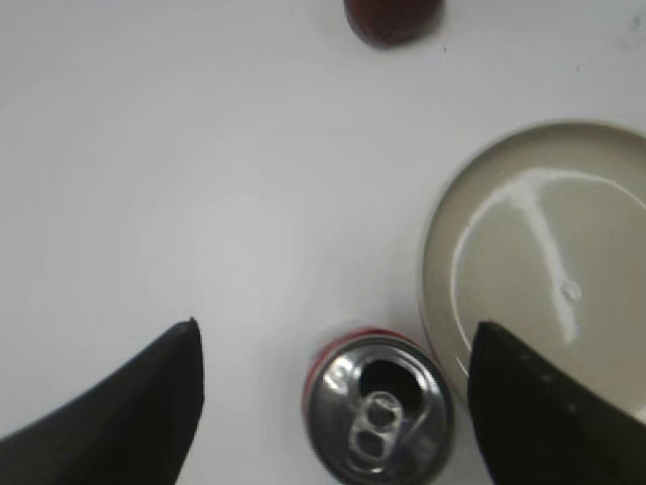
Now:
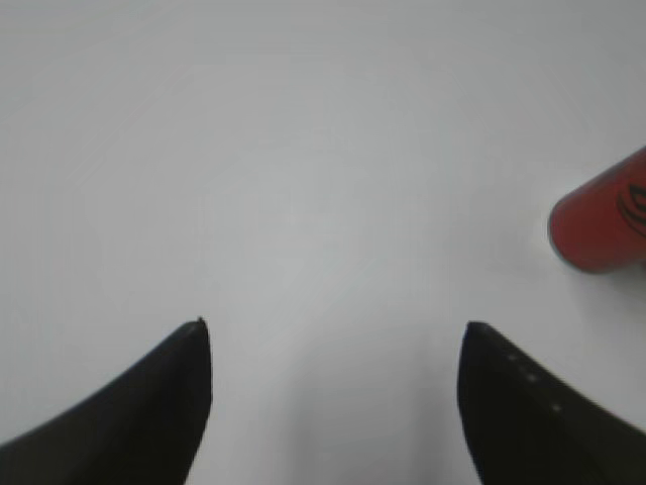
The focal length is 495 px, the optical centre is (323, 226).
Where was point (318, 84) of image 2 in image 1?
[71, 298]
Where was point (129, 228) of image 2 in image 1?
out of view
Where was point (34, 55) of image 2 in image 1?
out of view
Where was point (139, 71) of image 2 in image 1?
out of view
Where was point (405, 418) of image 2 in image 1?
out of view
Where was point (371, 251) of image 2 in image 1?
hidden
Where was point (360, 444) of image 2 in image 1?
out of view
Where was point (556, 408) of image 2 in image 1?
on the gripper
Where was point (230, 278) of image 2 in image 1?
out of view
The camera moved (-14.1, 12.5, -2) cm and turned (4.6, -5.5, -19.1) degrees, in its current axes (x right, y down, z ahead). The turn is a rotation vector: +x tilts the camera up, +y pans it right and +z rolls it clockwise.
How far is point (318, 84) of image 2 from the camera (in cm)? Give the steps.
In image 1: (71, 298)
Lens distortion: small
With the camera's turn undone = (71, 298) rotated by (-4.6, 5.5, 19.1) degrees = (110, 258)
Shift in x = 110 - 318 = -208 px
Pixels from centre = 110 - 323 = -213 px
Depth = (focal length · move right - pixels from centre · move ahead) / shift = (495 · (-14.1) - (-213) · (-2)) / (-208) = (-6979.5 - 426) / (-208) = -7405.5 / (-208) = 35.6 cm
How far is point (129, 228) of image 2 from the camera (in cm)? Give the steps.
In image 1: out of view, so can't triangulate
Depth ≈ 33.1 cm
